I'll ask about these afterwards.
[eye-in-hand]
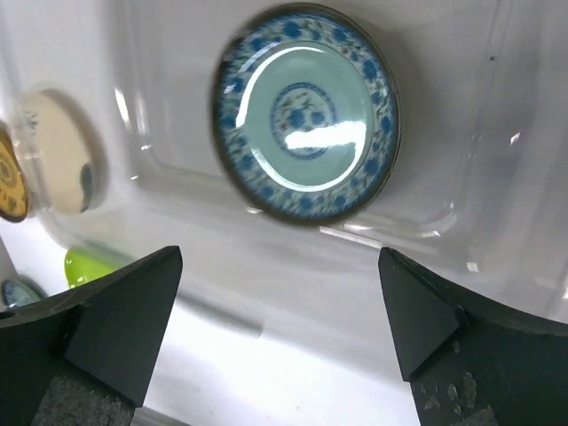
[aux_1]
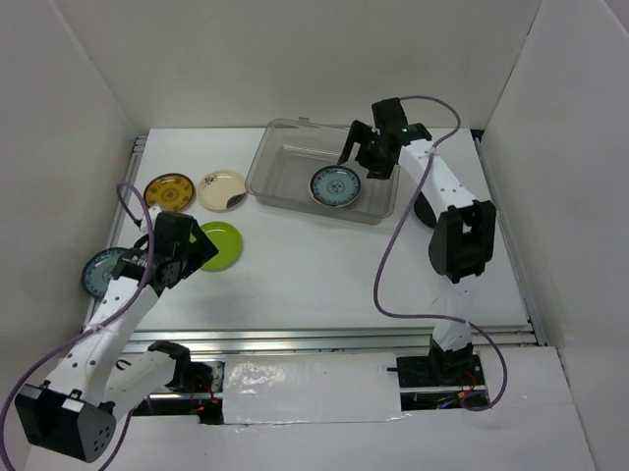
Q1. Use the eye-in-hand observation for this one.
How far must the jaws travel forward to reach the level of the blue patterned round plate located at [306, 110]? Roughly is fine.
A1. approximately 121 millimetres

